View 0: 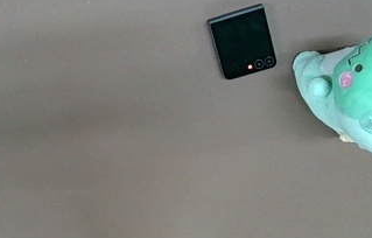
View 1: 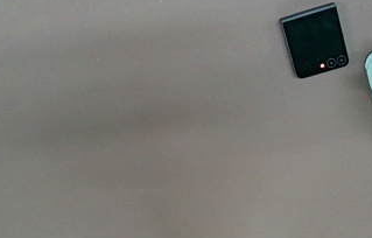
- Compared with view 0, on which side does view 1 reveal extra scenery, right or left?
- left
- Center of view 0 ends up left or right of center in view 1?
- right
